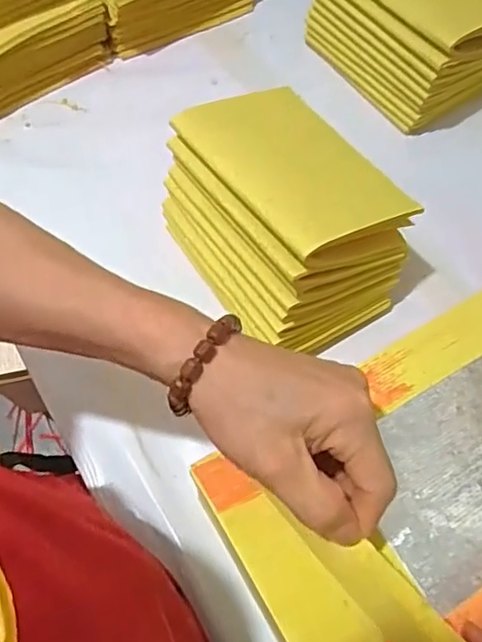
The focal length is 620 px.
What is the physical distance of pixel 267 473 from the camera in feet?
0.850

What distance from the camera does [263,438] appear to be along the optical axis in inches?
10.19

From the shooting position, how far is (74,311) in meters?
0.280

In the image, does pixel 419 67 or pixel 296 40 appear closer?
pixel 419 67

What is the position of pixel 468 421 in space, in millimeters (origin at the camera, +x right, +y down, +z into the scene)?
(122, 53, 337)

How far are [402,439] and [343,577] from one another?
3.22 inches

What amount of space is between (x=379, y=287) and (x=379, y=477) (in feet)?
0.763

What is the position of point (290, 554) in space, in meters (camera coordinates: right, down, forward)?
(0.031, 0.146, 0.403)

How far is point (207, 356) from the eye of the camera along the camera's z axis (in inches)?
10.50

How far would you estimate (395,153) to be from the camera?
580 mm

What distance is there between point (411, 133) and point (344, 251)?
0.811 feet

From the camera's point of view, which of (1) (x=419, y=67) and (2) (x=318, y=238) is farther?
(1) (x=419, y=67)

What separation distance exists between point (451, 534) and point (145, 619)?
0.152 metres

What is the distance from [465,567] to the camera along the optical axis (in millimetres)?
307

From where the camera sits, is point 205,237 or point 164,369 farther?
point 205,237

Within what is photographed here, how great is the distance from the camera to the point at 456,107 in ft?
1.962

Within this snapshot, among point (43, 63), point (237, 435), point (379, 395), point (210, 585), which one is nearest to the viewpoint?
point (237, 435)

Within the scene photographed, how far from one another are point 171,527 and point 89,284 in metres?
0.220

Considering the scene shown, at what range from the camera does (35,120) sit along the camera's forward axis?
60.0 centimetres

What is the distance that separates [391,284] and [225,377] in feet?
0.822

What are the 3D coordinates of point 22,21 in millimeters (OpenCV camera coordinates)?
(-203, -279, 558)

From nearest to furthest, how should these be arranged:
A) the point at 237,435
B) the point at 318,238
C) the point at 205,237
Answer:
1. the point at 237,435
2. the point at 318,238
3. the point at 205,237

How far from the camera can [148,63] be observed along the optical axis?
2.094 feet
